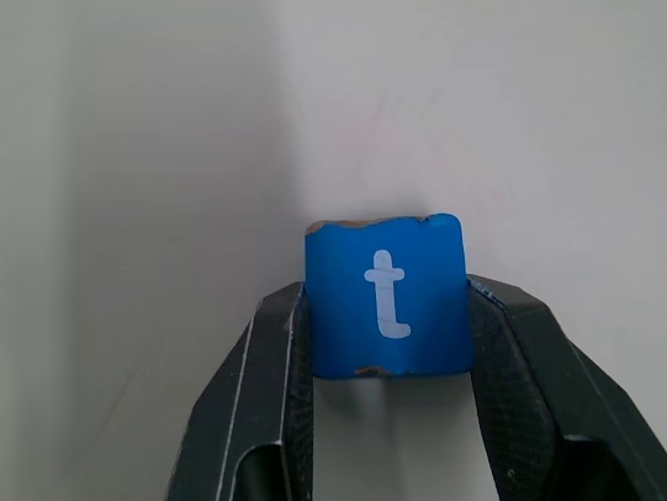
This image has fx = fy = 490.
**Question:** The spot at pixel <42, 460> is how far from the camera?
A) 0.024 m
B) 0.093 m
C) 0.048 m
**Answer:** B

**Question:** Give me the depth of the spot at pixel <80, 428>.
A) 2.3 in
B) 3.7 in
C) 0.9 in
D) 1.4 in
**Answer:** B

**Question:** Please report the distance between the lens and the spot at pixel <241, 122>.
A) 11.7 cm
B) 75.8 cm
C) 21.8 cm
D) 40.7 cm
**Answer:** A

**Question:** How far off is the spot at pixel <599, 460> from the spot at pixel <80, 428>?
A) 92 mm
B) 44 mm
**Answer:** A

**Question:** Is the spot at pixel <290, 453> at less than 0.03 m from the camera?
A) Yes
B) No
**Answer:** B

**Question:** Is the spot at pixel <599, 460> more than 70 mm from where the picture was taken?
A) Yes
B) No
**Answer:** B

